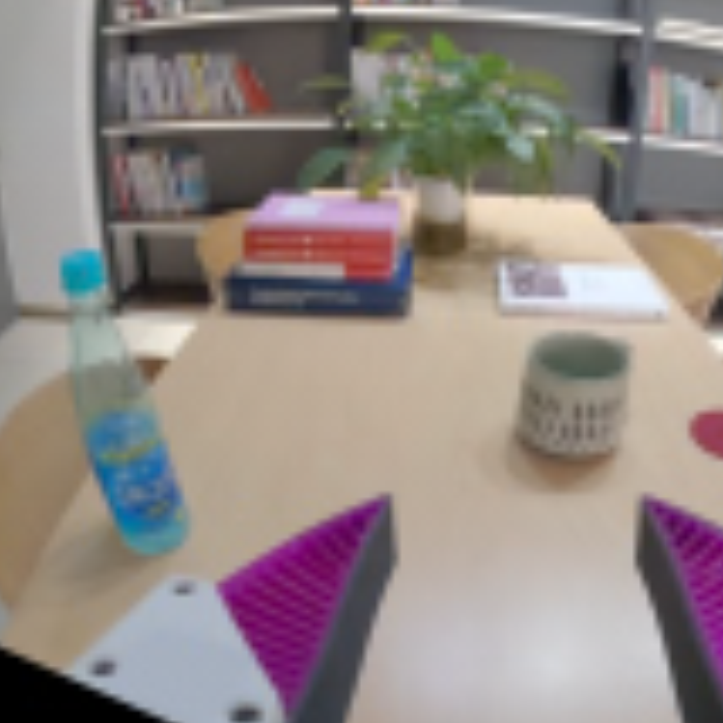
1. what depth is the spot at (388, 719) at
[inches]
I'd estimate 12.2 inches.
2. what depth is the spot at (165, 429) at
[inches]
I'd estimate 22.8 inches.
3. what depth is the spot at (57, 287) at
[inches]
I'd estimate 97.5 inches.
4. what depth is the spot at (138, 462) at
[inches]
I'd estimate 15.4 inches.
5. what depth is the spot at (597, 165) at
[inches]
I'd estimate 85.4 inches.
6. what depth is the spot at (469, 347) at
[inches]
I'd estimate 27.7 inches.
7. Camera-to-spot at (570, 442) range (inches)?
19.3 inches from the camera.
